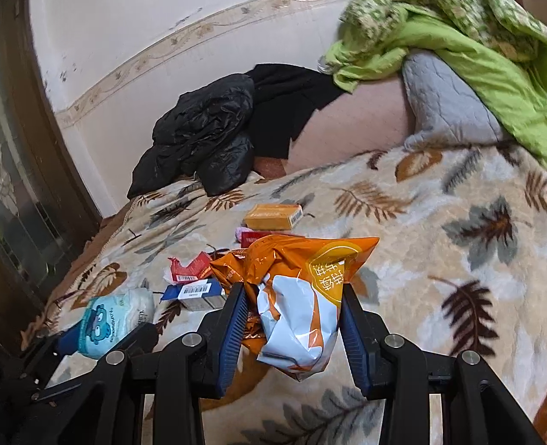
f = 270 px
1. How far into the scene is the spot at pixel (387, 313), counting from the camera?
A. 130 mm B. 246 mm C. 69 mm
B.
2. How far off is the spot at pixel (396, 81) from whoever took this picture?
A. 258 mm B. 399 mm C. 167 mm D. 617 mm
D.
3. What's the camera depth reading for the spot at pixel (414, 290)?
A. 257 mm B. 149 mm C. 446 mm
A.
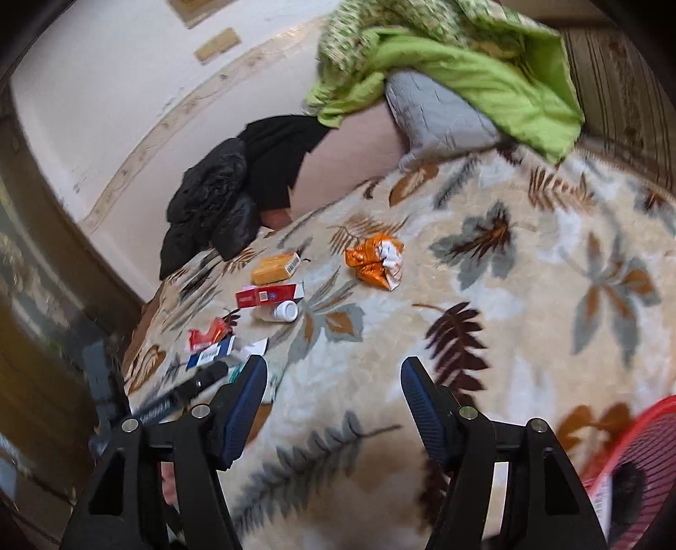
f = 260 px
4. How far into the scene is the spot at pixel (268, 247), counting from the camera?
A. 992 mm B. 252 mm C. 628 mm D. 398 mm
C.
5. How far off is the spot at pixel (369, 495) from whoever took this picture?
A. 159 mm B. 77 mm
A.
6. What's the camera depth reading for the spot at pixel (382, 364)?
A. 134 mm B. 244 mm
B.
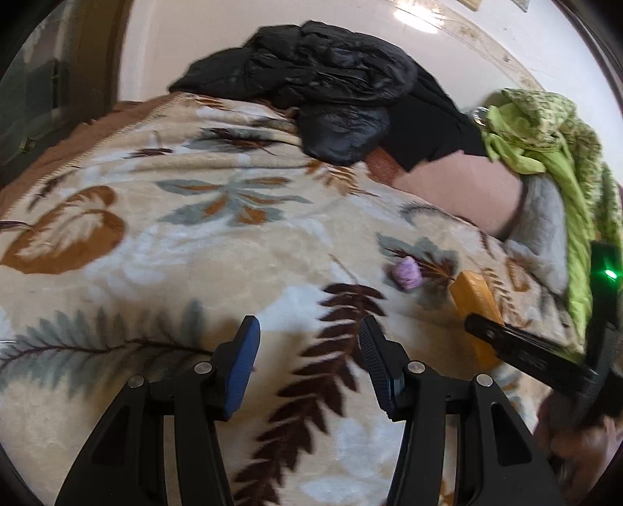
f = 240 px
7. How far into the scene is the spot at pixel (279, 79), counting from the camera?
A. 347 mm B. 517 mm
A.
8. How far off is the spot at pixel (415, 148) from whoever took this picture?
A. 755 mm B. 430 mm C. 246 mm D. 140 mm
B.
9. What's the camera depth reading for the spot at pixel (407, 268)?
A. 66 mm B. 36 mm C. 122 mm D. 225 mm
D.
